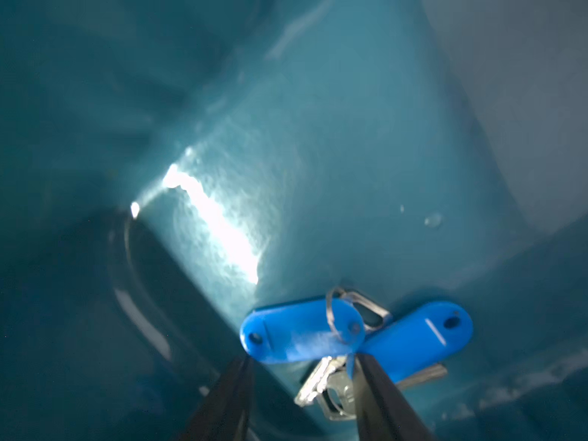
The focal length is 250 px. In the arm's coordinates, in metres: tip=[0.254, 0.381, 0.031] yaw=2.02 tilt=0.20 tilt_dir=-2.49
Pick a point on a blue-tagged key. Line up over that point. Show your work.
Blue-tagged key: at (287, 333)
Going straight down, the gripper lands at: (306, 367)
Gap right in the picture ≈ -0.008 m
Gap up in the picture ≈ 0.014 m
Picture right, in the arm's axes = (cos(yaw), sin(yaw)) = (cos(2.02), sin(2.02)) = (-0.434, 0.901)
Picture up, in the arm's axes = (-sin(yaw), cos(yaw)) = (-0.901, -0.434)
Move = gap right × picture right + gap up × picture up = -0.008 × (-0.434, 0.901) + 0.014 × (-0.901, -0.434) = (-0.009, -0.013) m
Goal = tip + move = (0.254, 0.381) + (-0.009, -0.013) = (0.245, 0.368) m
Distance to move = √((-0.009)² + (-0.013)²) = 0.016 m
Already lined up (within 0.02 m)? 0.016 < 0.02, so yes
